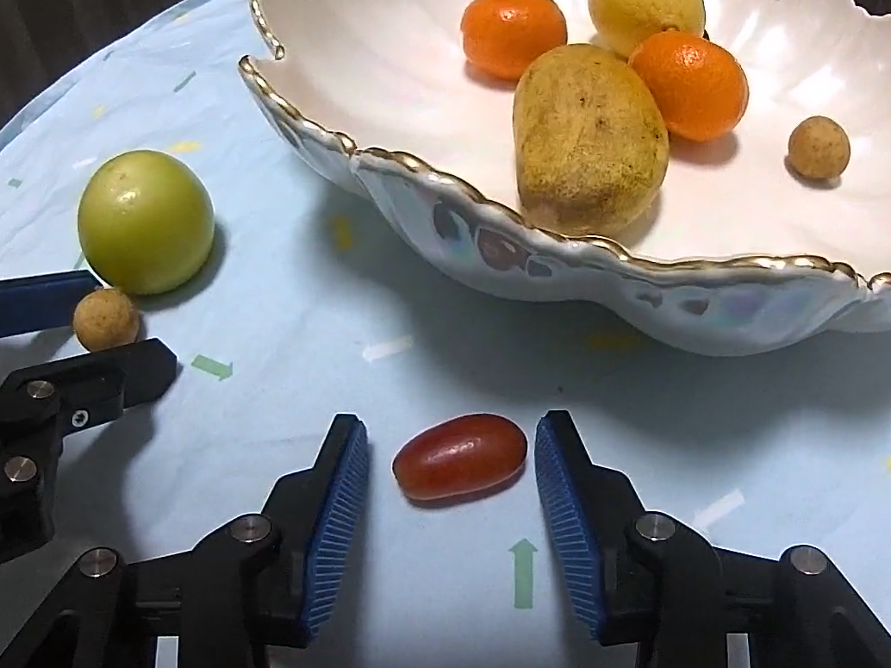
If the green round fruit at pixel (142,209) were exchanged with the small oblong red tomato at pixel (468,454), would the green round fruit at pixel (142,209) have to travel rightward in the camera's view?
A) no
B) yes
B
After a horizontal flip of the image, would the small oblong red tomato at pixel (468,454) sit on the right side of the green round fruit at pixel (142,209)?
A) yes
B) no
B
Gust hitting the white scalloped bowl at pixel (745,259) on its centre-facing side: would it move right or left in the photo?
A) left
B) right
B
